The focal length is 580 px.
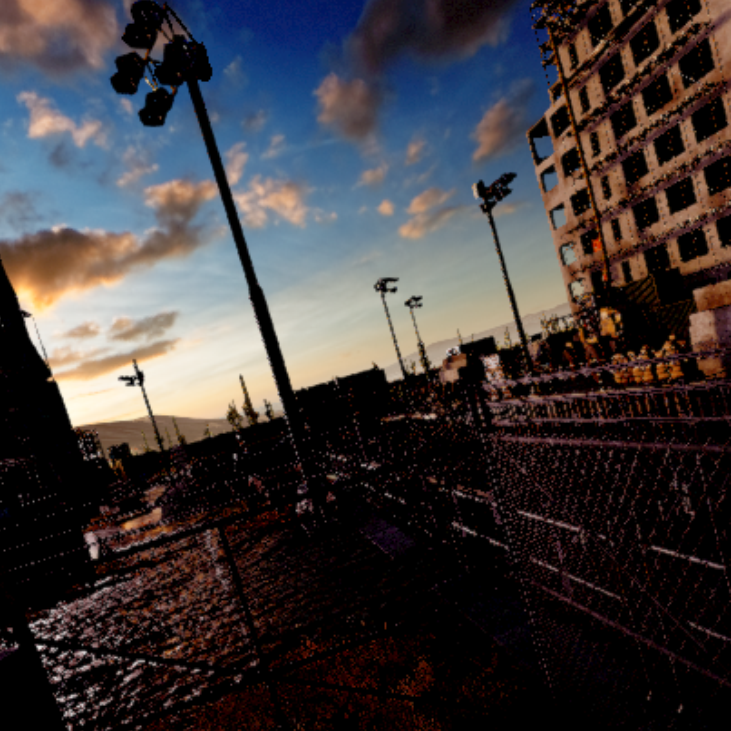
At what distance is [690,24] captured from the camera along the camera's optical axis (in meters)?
43.3

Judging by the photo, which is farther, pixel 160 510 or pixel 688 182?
pixel 688 182

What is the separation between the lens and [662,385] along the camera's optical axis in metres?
20.5

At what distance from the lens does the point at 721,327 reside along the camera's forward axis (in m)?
18.2

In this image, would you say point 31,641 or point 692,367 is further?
point 692,367

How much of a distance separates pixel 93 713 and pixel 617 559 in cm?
692

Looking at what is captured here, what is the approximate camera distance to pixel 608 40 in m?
49.4

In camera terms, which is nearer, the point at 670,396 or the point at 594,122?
the point at 670,396

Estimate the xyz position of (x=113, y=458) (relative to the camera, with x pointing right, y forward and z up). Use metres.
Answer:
(-26.88, 62.75, -10.29)

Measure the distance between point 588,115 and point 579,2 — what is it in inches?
375

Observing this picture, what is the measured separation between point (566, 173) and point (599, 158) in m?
10.8

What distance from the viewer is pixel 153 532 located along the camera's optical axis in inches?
805

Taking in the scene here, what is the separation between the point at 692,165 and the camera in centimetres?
4506

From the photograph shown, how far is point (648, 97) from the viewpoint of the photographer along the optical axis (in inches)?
2049

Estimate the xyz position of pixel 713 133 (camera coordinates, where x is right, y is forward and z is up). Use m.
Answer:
(26.81, 45.63, 17.48)

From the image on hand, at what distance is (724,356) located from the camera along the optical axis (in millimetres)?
18188

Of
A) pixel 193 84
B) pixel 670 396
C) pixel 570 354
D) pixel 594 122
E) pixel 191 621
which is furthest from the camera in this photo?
pixel 594 122

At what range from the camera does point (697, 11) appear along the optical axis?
46.3 metres

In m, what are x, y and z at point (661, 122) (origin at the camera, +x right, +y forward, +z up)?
(23.14, 46.62, 18.58)

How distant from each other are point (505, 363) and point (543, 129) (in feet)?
136

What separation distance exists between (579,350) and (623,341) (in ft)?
15.8

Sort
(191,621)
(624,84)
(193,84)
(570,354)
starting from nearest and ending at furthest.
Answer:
1. (191,621)
2. (193,84)
3. (570,354)
4. (624,84)

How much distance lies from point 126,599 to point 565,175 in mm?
59491
